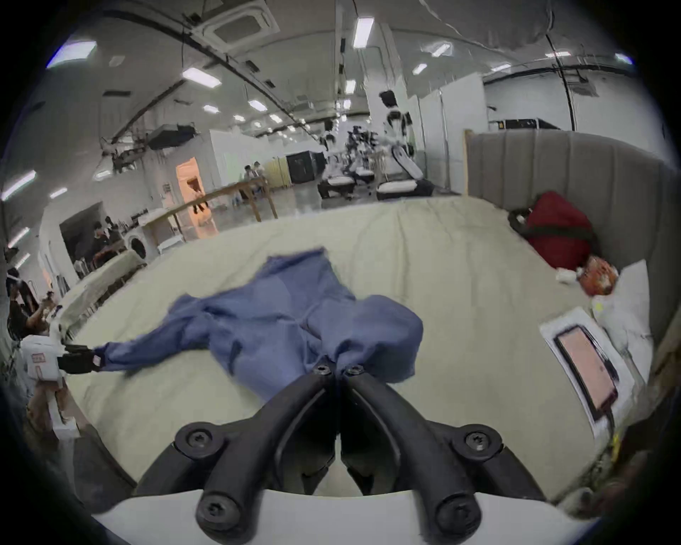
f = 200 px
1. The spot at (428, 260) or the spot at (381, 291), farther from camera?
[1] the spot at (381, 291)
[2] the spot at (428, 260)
2
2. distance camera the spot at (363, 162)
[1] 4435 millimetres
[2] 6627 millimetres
1
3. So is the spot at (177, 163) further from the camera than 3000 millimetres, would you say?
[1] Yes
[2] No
1
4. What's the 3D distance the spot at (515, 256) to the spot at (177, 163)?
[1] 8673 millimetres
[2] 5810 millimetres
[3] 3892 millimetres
1
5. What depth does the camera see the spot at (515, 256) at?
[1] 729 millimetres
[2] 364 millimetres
2
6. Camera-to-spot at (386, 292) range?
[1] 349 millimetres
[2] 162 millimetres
1
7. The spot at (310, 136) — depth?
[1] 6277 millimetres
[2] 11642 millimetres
1
